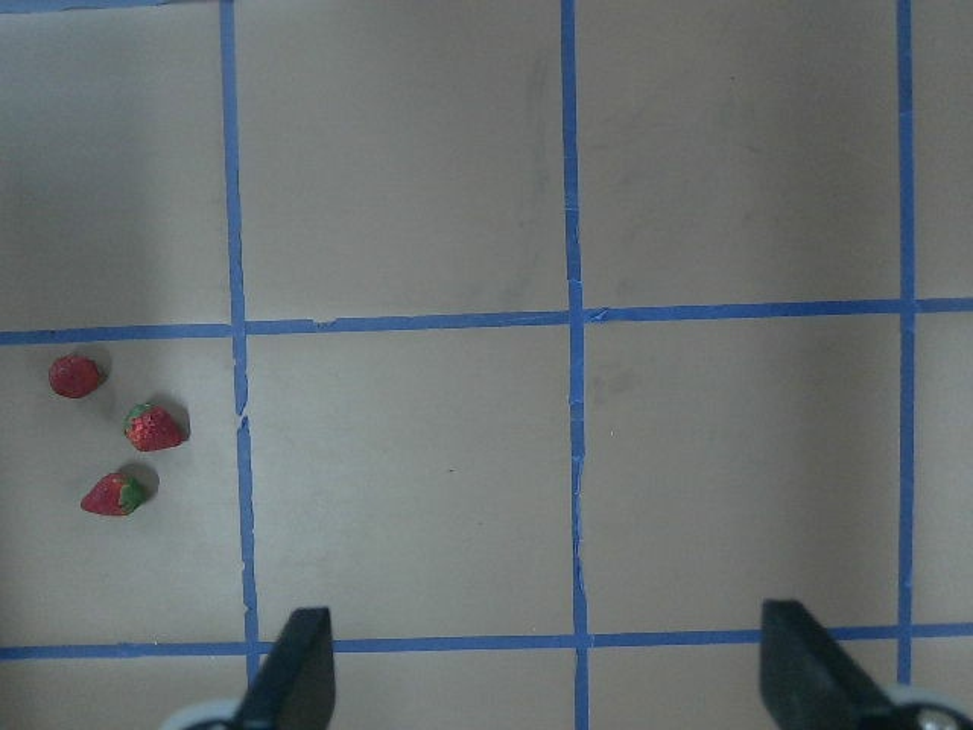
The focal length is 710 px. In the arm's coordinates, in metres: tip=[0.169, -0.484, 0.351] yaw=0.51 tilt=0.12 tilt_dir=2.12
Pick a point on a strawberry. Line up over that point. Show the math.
Strawberry: at (116, 495)
Spot straight below the gripper: (514, 454)
Error right in the picture: about -0.276 m
Error up in the picture: about -0.021 m
Picture right, in the arm's axes = (cos(yaw), sin(yaw)) = (cos(0.51), sin(0.51)) = (0.873, 0.488)
Picture up, in the arm's axes = (-sin(yaw), cos(yaw)) = (-0.488, 0.873)
Move = error right * picture right + error up * picture up = -0.276 * (0.873, 0.488) + (-0.021) * (-0.488, 0.873) = (-0.231, -0.153) m
Goal = tip + move = (0.169, -0.484) + (-0.231, -0.153) = (-0.062, -0.637) m
Distance to move = sqrt((-0.231)^2 + (-0.153)^2) = 0.277 m
Lined up before moving (within 0.02 m)? 0.277 >= 0.02, so no
